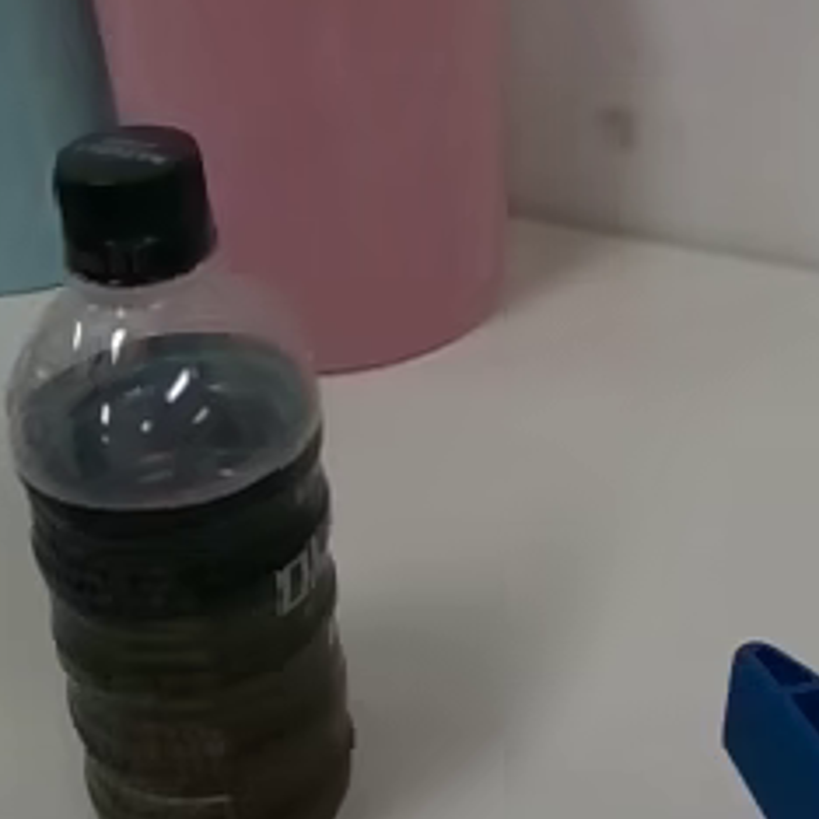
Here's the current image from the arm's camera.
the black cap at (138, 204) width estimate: 28 mm
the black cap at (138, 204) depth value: 266 mm
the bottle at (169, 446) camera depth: 278 mm
